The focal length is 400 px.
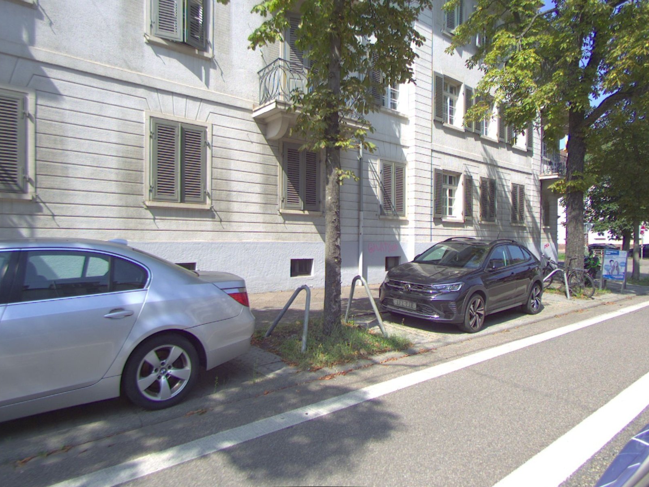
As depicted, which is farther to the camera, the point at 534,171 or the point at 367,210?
the point at 534,171

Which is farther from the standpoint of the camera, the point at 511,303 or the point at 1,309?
the point at 511,303

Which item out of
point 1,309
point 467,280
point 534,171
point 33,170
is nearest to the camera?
point 1,309

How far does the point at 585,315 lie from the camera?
8.34m

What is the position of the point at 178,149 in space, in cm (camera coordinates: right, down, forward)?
(-316, -196, 869)

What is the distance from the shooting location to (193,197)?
895cm

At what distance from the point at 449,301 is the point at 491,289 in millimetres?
1156

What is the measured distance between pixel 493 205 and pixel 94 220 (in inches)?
576

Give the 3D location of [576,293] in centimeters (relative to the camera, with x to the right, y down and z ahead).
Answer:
(686, 129, 1101)

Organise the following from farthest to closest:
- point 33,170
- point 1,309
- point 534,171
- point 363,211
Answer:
point 534,171 → point 363,211 → point 33,170 → point 1,309

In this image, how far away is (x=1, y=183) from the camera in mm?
6850

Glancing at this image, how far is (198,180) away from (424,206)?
7.82 meters

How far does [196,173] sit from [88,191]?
2174 millimetres

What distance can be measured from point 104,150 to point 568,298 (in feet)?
37.0

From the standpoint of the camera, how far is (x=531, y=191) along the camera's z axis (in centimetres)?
1863

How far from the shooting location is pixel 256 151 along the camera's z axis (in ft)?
32.6

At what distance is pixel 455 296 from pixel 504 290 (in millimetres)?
1433

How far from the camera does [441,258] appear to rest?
772 cm

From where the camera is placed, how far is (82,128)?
7.59m

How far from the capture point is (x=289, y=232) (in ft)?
34.7

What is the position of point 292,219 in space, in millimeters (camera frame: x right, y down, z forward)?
(-852, -615, 10612)

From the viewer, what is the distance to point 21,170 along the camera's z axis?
275 inches
